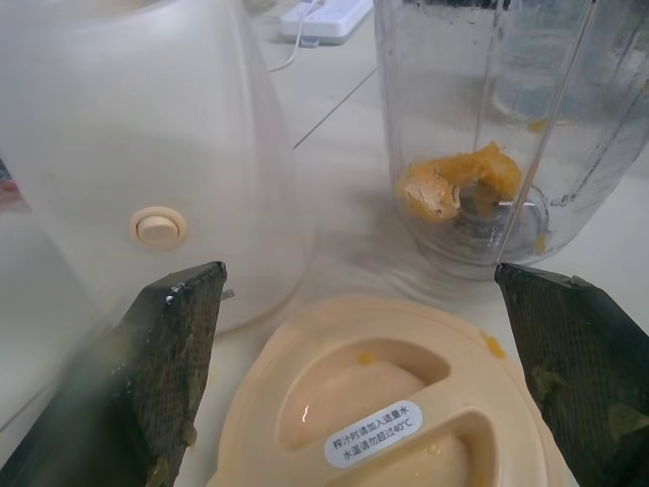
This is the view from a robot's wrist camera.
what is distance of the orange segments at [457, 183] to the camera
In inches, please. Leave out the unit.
7.2
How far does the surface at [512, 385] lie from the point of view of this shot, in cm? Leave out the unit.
15.8
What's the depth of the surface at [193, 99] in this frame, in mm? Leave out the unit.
139
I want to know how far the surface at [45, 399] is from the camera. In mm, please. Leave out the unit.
198
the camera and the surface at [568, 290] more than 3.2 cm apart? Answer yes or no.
yes
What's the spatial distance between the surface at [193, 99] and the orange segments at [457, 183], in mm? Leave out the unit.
119
